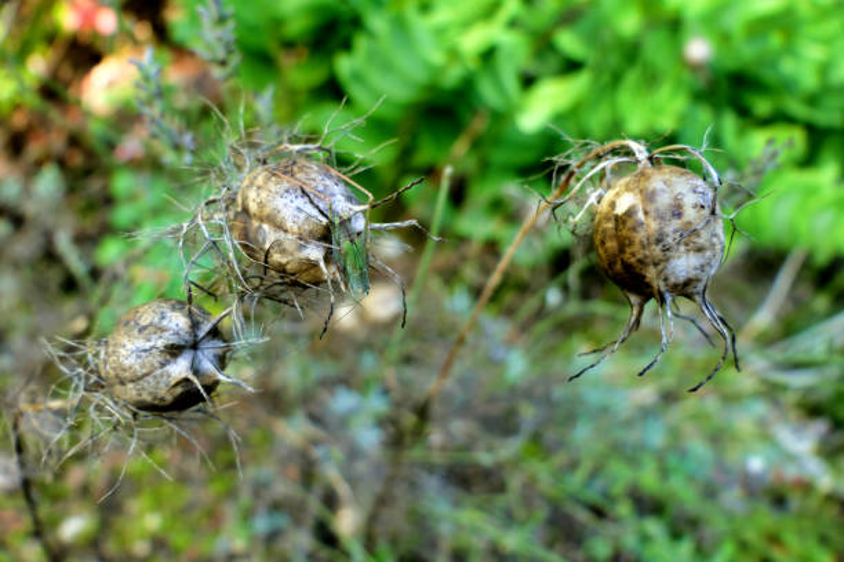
* **the dried seed pod at x=662, y=244 aperture needed (millimeters):** 19
* **the dried plant stem at x=506, y=265 aperture needed (millimeters):** 2
* **the green leaf at x=552, y=98 aperture needed (millimeters):** 12
* **the dried seed pod at x=662, y=244 longest dimension (millimeters):** 37
* **the thin green stem at x=422, y=265 → the dried seed pod at x=662, y=244 length (millimeters):** 73
